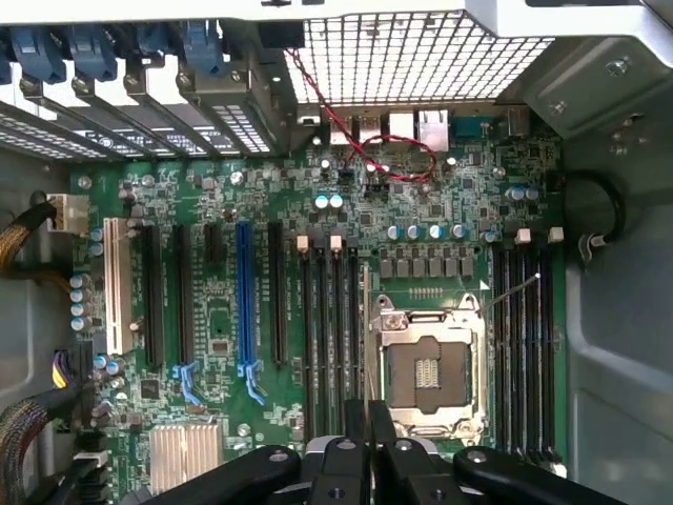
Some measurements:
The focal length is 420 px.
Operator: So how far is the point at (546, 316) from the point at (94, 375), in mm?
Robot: ~292 millimetres
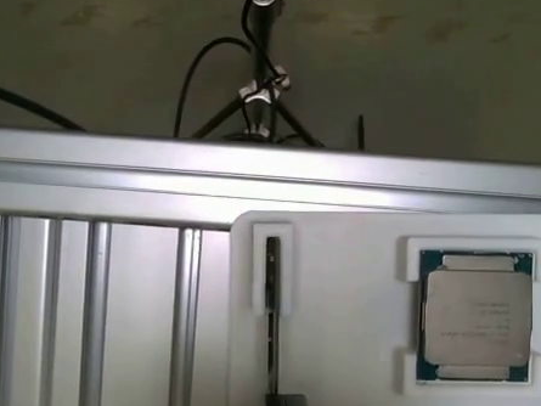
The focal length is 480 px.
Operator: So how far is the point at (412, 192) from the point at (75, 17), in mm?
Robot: ~1084 millimetres
